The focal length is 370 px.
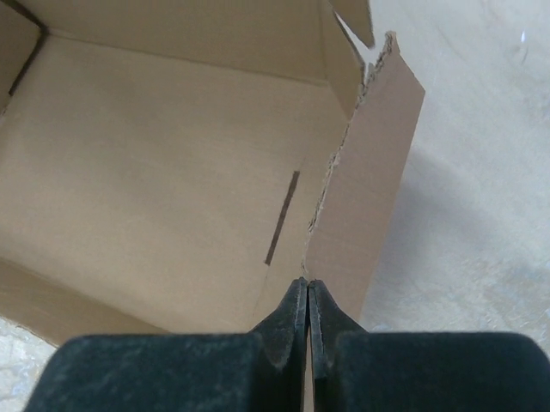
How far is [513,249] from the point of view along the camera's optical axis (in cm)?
24.0

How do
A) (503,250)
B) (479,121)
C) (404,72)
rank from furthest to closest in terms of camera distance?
(479,121) > (503,250) > (404,72)

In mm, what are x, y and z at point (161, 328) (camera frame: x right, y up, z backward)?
(-72, -78, -245)

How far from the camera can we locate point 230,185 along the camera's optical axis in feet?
0.807

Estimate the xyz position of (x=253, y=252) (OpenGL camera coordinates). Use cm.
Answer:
(-1.3, -2.9, -23.3)

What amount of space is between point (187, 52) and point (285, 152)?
0.339 feet

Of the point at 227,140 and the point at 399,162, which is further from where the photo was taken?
the point at 227,140

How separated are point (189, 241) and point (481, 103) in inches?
9.16

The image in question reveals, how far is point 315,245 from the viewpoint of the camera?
14.8cm

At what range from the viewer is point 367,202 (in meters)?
0.169

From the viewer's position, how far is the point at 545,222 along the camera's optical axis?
24.0cm

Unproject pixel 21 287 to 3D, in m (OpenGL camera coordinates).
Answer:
(-0.165, -0.053, -0.260)

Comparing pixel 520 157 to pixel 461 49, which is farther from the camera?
pixel 461 49

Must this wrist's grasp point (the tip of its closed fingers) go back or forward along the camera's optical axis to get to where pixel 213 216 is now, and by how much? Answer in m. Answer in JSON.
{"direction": "forward", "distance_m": 0.099}

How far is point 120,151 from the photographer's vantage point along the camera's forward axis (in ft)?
0.918

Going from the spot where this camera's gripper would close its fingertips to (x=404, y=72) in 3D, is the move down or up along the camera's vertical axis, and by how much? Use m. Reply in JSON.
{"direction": "up", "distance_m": 0.093}

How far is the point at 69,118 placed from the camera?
300 millimetres

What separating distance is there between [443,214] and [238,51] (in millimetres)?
177

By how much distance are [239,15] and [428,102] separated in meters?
0.149

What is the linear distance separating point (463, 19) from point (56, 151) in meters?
0.331

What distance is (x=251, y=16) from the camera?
0.711ft

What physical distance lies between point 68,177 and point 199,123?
11.0cm

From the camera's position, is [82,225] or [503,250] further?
[82,225]

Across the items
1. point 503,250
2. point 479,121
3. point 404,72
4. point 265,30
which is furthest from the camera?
point 479,121

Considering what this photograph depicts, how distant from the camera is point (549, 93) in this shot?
258mm

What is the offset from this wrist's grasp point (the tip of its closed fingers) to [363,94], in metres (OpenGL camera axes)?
(0.025, 0.076, -0.012)

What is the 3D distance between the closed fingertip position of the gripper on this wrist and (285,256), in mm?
79
